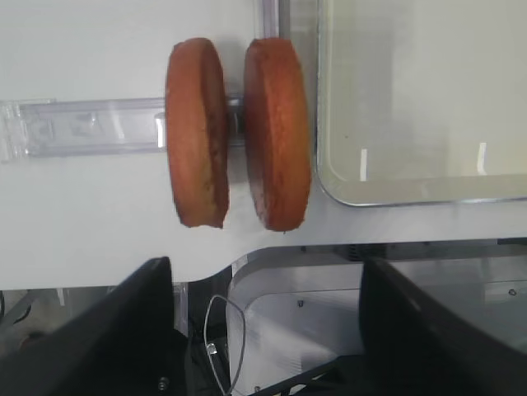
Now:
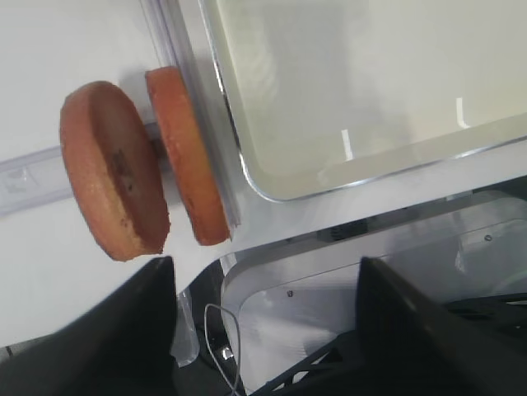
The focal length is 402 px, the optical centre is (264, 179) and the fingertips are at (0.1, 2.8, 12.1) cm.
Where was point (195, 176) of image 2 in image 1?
[293, 152]
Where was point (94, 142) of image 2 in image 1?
[199, 96]
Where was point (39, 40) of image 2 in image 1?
out of view
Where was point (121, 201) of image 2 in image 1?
[210, 163]
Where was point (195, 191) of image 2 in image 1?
[289, 169]
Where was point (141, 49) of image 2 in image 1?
[241, 20]
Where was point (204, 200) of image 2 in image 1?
[295, 181]
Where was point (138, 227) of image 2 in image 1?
[216, 194]
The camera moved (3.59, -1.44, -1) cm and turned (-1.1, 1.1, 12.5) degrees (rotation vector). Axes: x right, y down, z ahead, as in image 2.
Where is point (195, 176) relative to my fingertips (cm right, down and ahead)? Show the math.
In image 1: (293, 152)
Lens distortion: small
With the camera's turn undone = (293, 152) rotated by (1.1, -1.1, -12.5) degrees = (278, 140)
Parallax in x = 278 - 195 = 83 px
Pixels from centre = 278 - 264 = 14 px
Depth = (focal length * move right - pixels from centre * move ahead) / parallax = (402 * 3.59 - 14 * (-1)) / 83 = (1443.18 - (-14)) / 83 = 1457.18 / 83 = 17.6 cm
Right of the camera = (x - centre x) * depth / focal length = (195 - 264) * 17.6 / 402 = -3.0 cm
Down from the camera = (y - centre y) * depth / focal length = (176 - 179) * 17.6 / 402 = -0.1 cm
Offset = (right, down, depth) - fingertips = (-3.0, -0.1, 17.6) - (0.1, 2.8, 12.1) = (-3.1, -2.9, 5.5) cm
Between the fingers? no
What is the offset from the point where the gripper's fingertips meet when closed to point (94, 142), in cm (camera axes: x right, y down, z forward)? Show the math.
In image 1: (199, 96)
Lens distortion: small
With the camera's turn undone = (199, 96) rotated by (1.1, -1.1, -12.5) degrees = (173, 105)
Parallax in x = 173 - 94 = 79 px
Pixels from centre = 173 - 264 = -91 px
Depth = (focal length * move right - pixels from centre * move ahead) / parallax = (402 * 3.59 - (-91) * (-1)) / 79 = (1443.18 - 91) / 79 = 1352.18 / 79 = 17.1 cm
Right of the camera = (x - centre x) * depth / focal length = (94 - 264) * 17.1 / 402 = -7.2 cm
Down from the camera = (y - centre y) * depth / focal length = (142 - 179) * 17.1 / 402 = -1.6 cm
Offset = (right, down, depth) - fingertips = (-7.2, -1.6, 17.1) - (0.1, 2.8, 12.1) = (-7.3, -4.4, 5.0) cm
Between the fingers? no
